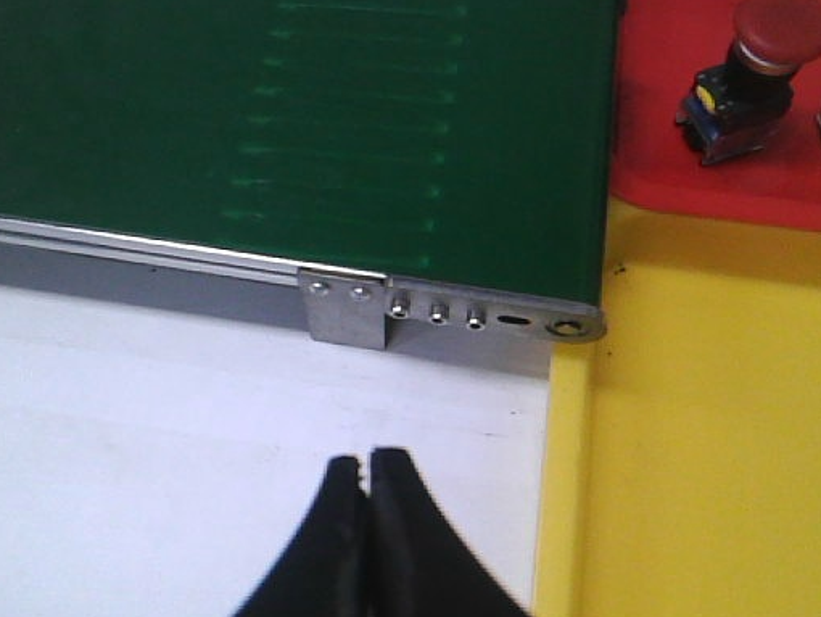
To aim directly at the red tray at (657, 124), the end effector must shift, in its own camera frame, up.
Along the tool axis, the red tray at (657, 124) sits beyond the tool tip by 0.296 metres.
Relative to the end effector, the yellow tray at (738, 464) falls on the right.
